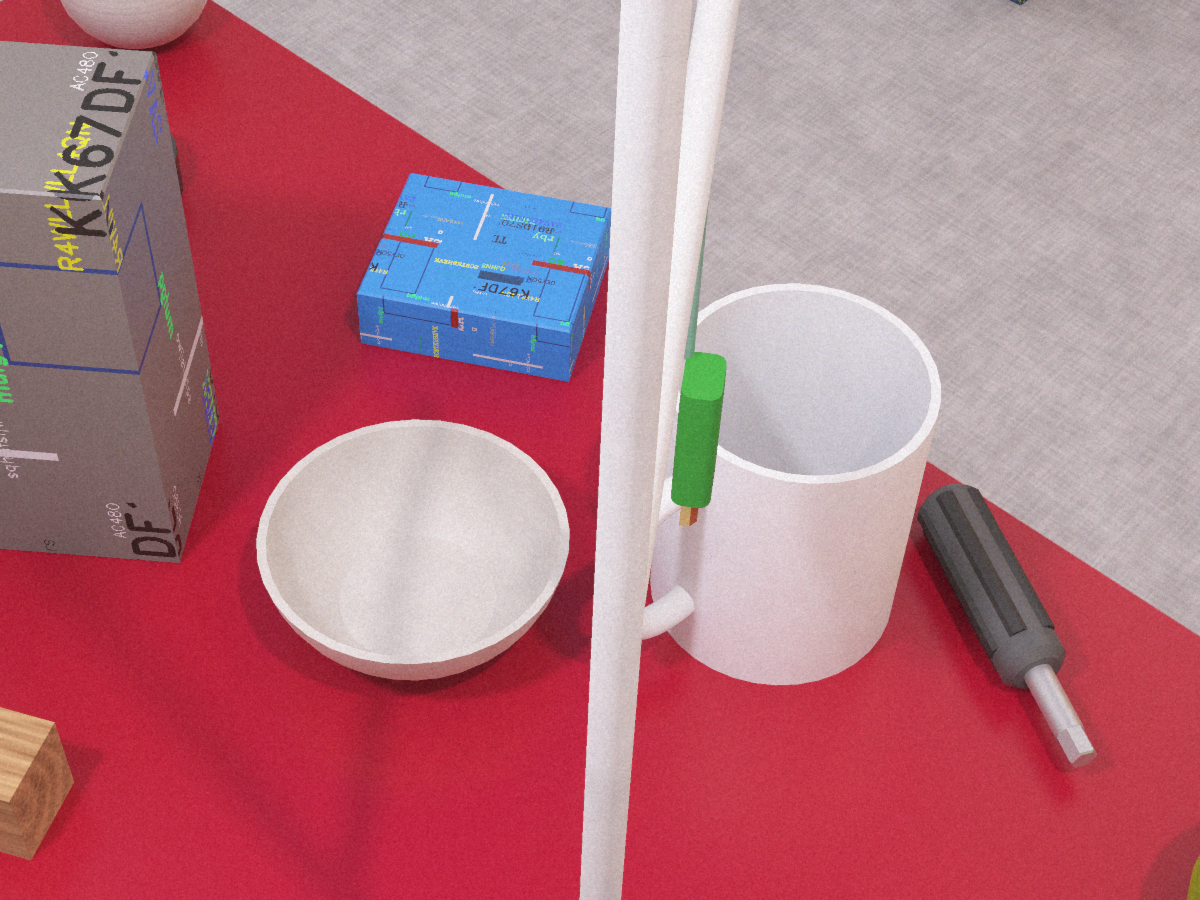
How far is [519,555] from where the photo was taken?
65.5 cm

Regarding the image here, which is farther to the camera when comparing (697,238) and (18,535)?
(18,535)

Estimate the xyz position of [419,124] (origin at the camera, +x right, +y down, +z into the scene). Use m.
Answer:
(-0.166, -0.299, 1.788)

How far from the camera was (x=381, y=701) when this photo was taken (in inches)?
24.80

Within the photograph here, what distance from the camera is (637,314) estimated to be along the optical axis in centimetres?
27.5

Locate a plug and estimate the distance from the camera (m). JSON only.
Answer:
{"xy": [697, 433], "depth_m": 0.480}

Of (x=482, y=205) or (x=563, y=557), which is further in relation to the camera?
(x=482, y=205)

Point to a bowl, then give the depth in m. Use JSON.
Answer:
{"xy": [413, 547], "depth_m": 0.667}

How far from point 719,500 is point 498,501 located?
107mm

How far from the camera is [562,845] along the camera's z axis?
1.960 ft

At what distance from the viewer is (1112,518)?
150.3cm

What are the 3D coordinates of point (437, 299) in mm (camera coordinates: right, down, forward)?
(-60, -55, 713)

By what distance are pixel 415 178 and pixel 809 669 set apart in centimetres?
25.7

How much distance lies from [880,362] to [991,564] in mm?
81

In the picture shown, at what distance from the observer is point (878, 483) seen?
1.868ft

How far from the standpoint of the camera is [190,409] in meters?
0.661

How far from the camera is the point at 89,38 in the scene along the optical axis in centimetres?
85.2

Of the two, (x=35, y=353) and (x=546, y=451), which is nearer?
(x=35, y=353)

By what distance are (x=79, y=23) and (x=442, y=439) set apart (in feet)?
0.955
